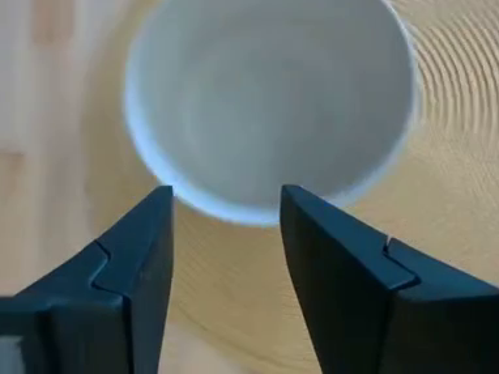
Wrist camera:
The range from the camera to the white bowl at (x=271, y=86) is 30.9 cm.
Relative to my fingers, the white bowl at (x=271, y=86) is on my right.
